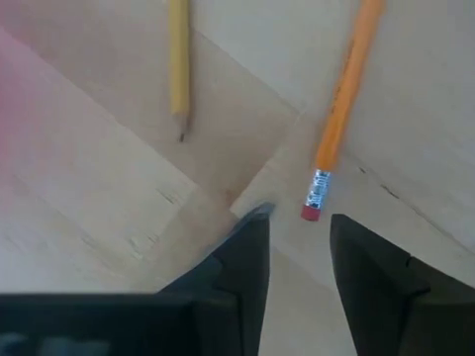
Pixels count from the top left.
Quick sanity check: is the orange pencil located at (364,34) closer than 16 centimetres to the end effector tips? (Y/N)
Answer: Y
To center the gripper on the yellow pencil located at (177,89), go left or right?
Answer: Left
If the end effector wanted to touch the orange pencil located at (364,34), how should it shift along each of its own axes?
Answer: 2.3 centimetres to the right; 6.4 centimetres up; 3.1 centimetres forward
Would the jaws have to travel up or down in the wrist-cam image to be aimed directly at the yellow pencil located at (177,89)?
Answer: Up
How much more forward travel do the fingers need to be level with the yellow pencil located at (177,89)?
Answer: 3.1 centimetres
